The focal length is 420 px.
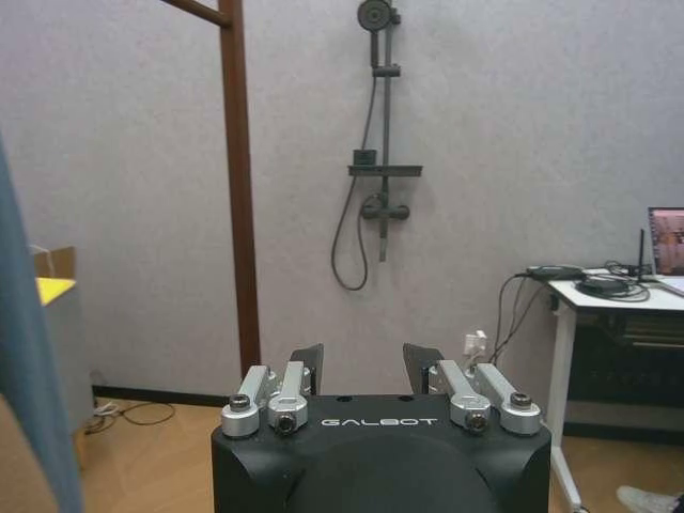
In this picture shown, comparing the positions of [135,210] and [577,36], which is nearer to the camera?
[577,36]

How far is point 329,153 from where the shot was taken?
1688 millimetres

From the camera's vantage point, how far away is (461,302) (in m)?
1.737

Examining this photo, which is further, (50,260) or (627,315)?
(50,260)

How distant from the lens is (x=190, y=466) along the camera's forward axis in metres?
1.599

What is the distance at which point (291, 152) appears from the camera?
5.604 ft

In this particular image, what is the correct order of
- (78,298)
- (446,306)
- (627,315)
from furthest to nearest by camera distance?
1. (446,306)
2. (78,298)
3. (627,315)

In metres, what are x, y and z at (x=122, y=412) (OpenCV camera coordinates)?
(-1.043, 0.702, 1.955)

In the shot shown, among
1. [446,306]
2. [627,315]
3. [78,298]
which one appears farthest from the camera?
[446,306]

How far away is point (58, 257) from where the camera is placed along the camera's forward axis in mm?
1882

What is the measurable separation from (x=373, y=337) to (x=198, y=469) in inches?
33.71

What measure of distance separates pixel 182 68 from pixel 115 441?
5.160ft

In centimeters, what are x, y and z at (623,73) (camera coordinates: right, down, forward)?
(99.5, -67.6, 148.7)

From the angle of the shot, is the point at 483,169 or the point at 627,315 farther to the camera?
the point at 483,169

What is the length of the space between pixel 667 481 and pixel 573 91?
4.785 ft

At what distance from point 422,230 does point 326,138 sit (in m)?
0.533

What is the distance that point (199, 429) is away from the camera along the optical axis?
1832 mm

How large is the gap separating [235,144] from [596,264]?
144.9cm

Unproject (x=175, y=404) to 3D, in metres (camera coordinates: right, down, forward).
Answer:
(-0.816, 0.687, 2.018)

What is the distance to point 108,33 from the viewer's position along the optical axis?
5.652 feet

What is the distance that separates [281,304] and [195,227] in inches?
19.96

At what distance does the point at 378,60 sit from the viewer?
1.522m

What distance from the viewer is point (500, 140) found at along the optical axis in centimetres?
158.9
